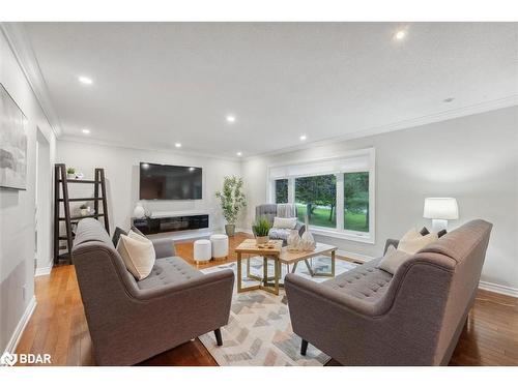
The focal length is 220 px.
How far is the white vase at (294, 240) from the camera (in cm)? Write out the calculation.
Edges: (295, 229), (292, 250)
Actual size ≈ 27.4 cm
Size in the image = √((295 − 292)² + (250 − 229)²) = 21 px
Depth = focal length × actual size ÷ size in the image = 220 × 27.4 ÷ 21 = 287.0 cm
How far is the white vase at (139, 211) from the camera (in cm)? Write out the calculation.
Edges: (139, 203), (139, 218)
Actual size ≈ 34.5 cm
Size in the image = 218 − 203 = 15 px
Depth = focal length × actual size ÷ size in the image = 220 × 34.5 ÷ 15 = 506.0 cm
